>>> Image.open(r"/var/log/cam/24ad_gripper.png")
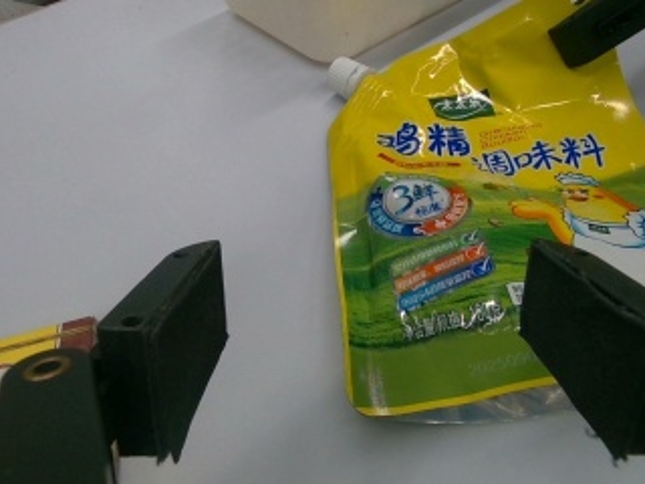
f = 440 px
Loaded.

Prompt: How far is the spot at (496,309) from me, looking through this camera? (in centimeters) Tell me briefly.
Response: Depth: 14.0 cm.

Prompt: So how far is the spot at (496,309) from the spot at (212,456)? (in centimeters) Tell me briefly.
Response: Best guess: 10.6 cm.

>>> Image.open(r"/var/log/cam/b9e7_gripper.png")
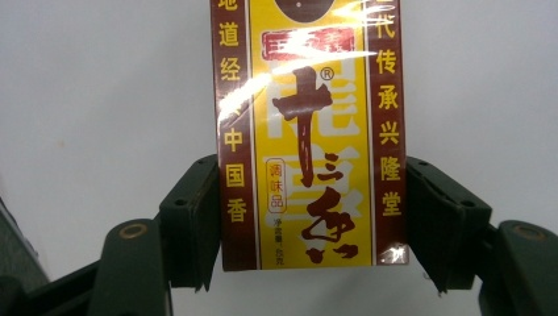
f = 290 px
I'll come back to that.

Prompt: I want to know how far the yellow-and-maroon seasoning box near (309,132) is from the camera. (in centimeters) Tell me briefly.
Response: 8.1 cm from the camera.

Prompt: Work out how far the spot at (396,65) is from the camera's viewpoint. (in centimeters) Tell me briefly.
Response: Its depth is about 8.1 cm.

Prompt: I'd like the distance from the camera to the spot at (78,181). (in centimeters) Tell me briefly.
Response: It's roughly 14.3 cm from the lens.

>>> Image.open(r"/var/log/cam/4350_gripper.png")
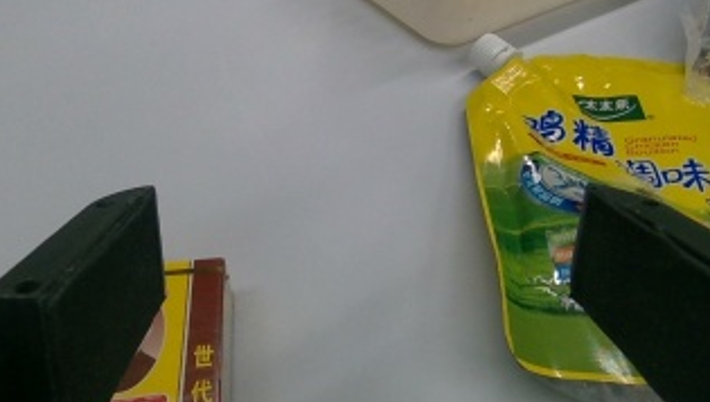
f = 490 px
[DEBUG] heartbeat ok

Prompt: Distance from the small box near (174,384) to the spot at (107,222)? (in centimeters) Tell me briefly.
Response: It's about 8.1 cm.

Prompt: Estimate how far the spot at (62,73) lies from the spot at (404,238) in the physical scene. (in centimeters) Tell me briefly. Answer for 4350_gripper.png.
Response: My estimate is 22.2 cm.

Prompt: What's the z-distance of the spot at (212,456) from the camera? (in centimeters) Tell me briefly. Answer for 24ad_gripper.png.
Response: About 14.6 cm.

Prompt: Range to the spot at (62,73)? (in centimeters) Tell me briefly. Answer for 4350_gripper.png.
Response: The spot at (62,73) sits about 27.1 cm away.

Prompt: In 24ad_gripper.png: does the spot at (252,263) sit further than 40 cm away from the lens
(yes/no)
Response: no

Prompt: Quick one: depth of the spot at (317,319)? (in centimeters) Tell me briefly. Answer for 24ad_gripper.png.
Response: 17.3 cm or so.

